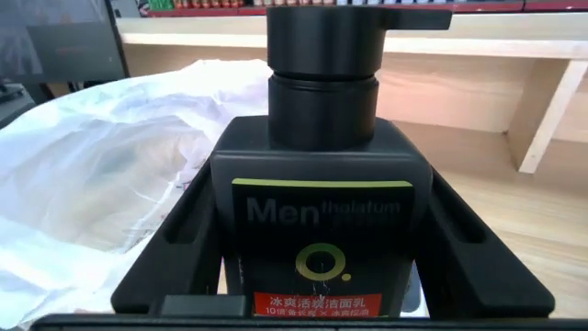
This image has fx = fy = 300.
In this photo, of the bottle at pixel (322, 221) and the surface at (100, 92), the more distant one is the surface at (100, 92).
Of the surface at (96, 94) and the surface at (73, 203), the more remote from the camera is the surface at (73, 203).
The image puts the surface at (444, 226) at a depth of 8.2 centimeters.
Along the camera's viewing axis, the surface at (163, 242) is 7.7 centimeters out.
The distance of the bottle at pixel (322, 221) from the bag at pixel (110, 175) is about 45.1 centimeters.
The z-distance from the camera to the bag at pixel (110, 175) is 43.9 centimeters.
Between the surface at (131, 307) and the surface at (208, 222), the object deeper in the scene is the surface at (208, 222).
